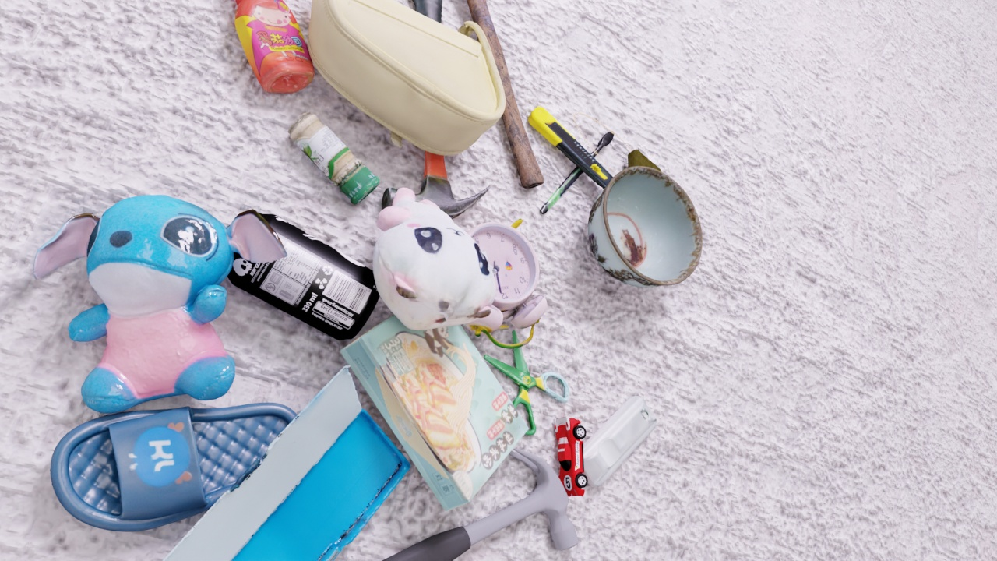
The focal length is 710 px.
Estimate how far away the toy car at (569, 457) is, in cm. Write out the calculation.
Edge pixels: (569, 418), (574, 496)
True span ~ 9.1 cm
Apparent span = sqrt((574 - 569)**2 + (496 - 418)**2) = 78 px
Depth = focal length * true span / apparent span = 710 * 9.1 / 78 = 82.8 cm
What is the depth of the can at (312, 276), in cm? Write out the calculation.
Edge pixels: (235, 251), (365, 322)
True span ~ 15.0 cm
Apparent span = sqrt((365 - 235)**2 + (322 - 251)**2) = 148 px
Depth = focal length * true span / apparent span = 710 * 15.0 / 148 = 72.0 cm
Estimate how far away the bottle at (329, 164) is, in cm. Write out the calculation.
Edge pixels: (297, 119), (369, 194)
True span ~ 11.5 cm
Apparent span = sqrt((369 - 297)**2 + (194 - 119)**2) = 104 px
Depth = focal length * true span / apparent span = 710 * 11.5 / 104 = 78.5 cm
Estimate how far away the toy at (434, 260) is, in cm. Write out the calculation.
Edge pixels: (409, 188), (410, 329)
True span ~ 14.5 cm
Apparent span = sqrt((410 - 409)**2 + (329 - 188)**2) = 141 px
Depth = focal length * true span / apparent span = 710 * 14.5 / 141 = 73.0 cm
